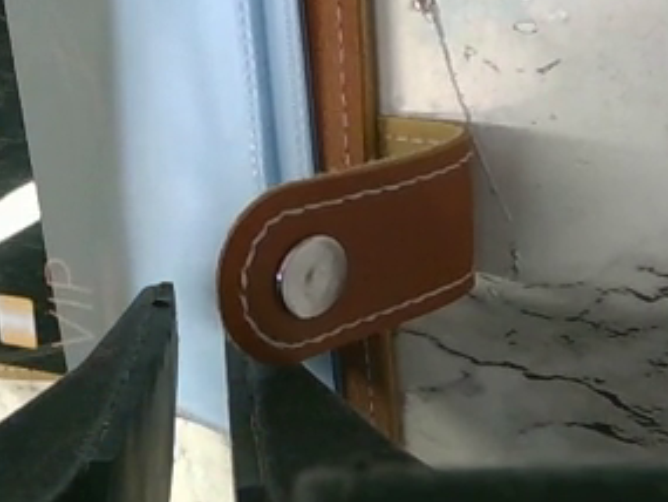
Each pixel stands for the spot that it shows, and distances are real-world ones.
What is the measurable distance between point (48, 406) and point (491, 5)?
7.3 cm

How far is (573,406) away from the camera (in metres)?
0.131

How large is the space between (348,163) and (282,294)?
0.114 ft

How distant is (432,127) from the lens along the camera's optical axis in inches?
5.03

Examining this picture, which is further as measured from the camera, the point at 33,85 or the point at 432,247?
the point at 33,85

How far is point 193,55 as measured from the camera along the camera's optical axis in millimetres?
137

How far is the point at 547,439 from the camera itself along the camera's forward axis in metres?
0.135

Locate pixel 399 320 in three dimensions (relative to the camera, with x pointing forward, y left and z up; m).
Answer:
(0.118, -0.008, -0.008)

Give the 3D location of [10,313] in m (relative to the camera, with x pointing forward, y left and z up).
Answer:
(0.180, 0.065, -0.013)

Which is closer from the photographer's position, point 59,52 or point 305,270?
point 305,270

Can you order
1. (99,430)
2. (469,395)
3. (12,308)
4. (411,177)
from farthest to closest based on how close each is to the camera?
1. (12,308)
2. (469,395)
3. (411,177)
4. (99,430)

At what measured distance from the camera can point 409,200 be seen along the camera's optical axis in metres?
0.115

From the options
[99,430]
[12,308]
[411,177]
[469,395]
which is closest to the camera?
[99,430]

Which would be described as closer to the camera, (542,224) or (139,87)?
(542,224)

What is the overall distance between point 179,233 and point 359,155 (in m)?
0.037

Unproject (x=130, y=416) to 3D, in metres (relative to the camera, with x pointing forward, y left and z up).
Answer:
(0.102, 0.023, -0.018)

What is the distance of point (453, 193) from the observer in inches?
4.77

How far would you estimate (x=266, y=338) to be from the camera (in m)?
0.103

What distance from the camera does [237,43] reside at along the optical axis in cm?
13.2

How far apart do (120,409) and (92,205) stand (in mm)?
68

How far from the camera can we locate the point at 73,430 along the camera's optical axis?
89 millimetres

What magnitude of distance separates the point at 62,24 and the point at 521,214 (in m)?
0.082
